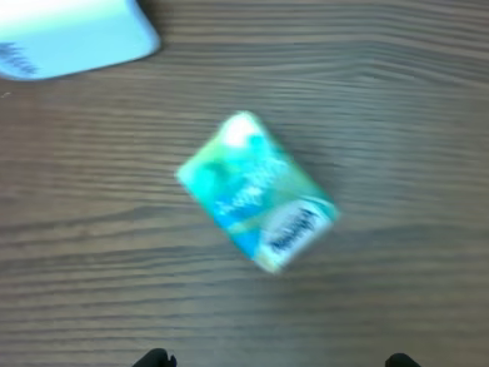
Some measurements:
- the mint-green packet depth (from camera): 20 cm
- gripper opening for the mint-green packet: 5 cm
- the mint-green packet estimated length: 7 cm
